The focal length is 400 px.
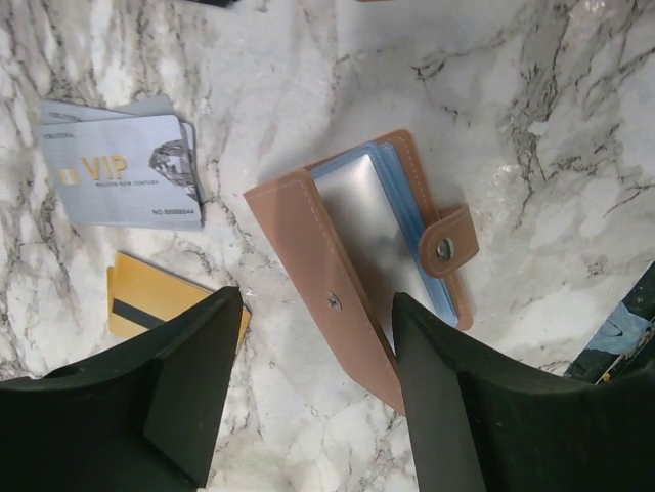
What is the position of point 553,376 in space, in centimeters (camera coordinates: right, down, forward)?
(4.4, 2.5, 7.9)

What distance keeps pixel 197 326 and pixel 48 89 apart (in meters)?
0.179

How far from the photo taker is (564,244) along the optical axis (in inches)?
7.12

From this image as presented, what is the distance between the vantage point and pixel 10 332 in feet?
0.963

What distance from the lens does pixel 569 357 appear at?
8.05 inches

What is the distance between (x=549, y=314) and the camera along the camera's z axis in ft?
0.647

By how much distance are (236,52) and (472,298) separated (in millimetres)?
161

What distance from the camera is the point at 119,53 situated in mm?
186

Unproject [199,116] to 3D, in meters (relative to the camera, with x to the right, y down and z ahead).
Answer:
(-0.063, -0.064, 0.191)

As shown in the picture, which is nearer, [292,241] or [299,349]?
[292,241]

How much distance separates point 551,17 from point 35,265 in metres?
0.310

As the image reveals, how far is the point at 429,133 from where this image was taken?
173mm

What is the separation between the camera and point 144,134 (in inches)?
7.73

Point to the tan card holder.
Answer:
[339,277]

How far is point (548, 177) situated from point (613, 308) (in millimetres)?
74

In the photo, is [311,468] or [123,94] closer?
[123,94]

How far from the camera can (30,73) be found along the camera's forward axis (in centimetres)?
20.0

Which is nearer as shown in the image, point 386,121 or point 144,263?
point 386,121
